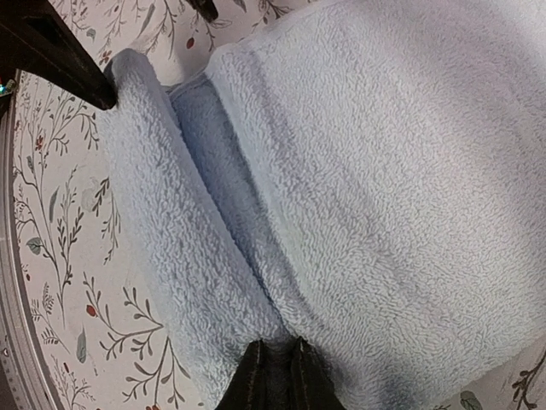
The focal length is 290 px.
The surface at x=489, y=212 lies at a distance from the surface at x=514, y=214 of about one centimetre.
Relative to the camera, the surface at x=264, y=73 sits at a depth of eleven centimetres.
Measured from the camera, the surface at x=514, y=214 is seven centimetres away.
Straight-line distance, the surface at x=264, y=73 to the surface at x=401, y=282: nine centimetres.
